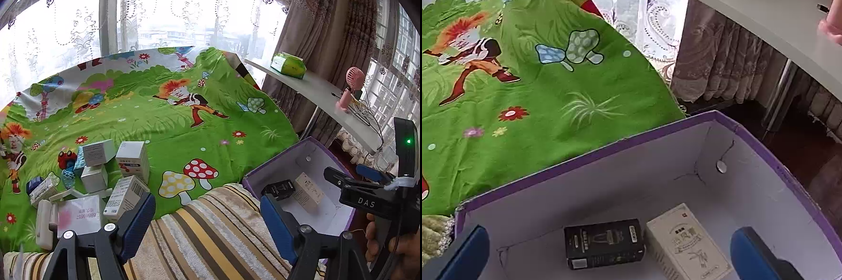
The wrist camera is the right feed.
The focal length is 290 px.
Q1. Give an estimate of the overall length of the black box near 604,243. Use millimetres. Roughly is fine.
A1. It's about 82 millimeters long.

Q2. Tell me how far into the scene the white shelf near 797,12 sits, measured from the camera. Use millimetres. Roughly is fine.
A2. Looks like 384 millimeters.

